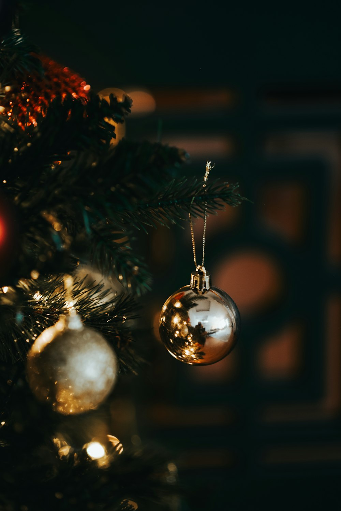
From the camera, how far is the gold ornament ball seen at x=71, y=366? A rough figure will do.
405 mm
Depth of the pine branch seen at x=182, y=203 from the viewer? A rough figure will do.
383 mm
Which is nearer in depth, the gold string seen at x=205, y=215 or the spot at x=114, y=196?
the spot at x=114, y=196
